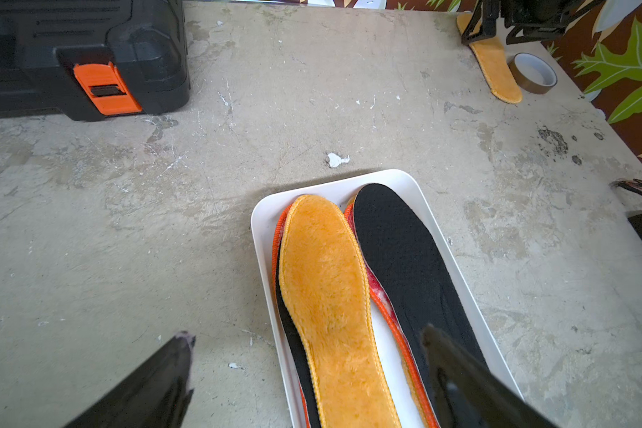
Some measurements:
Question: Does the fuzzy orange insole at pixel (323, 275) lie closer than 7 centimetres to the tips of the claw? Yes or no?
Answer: No

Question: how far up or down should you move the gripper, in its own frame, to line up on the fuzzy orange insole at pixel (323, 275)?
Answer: 6.0 centimetres down

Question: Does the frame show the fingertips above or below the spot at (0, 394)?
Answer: Above

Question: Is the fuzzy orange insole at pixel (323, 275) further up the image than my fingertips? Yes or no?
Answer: Yes

